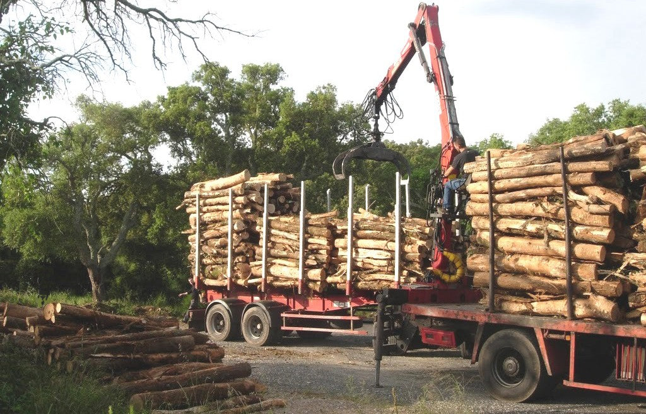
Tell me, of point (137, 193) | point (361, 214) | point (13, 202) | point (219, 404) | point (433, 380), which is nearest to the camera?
point (219, 404)

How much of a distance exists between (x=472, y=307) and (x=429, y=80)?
5.69m

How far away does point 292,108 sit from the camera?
3469 centimetres

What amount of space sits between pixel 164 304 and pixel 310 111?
42.6 feet

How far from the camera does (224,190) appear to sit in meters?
17.1

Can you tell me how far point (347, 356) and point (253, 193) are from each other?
4829mm

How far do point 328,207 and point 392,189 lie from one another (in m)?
19.6

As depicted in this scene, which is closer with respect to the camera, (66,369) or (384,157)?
(66,369)

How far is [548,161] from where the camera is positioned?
9.21 metres

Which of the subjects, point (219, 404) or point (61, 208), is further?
point (61, 208)

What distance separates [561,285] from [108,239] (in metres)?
26.7

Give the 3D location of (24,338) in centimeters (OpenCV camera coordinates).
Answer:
(-394, 174, 914)

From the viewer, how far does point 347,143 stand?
3516 cm

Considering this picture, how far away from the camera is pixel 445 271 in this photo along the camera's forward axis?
1273 cm

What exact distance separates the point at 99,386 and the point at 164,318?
3534 mm

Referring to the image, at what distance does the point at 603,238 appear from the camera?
8367 millimetres

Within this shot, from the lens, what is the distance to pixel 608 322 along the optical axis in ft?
27.1

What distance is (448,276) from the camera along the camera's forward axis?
41.3 feet

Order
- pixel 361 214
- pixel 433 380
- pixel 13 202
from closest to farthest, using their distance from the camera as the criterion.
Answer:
pixel 433 380
pixel 361 214
pixel 13 202

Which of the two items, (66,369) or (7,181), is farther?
(7,181)

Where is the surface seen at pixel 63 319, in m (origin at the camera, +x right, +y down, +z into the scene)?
(-3.62, 1.57, 9.66)

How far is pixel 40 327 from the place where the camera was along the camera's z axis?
9211 mm

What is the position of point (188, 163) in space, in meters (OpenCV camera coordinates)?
(-6.60, -2.13, 34.00)
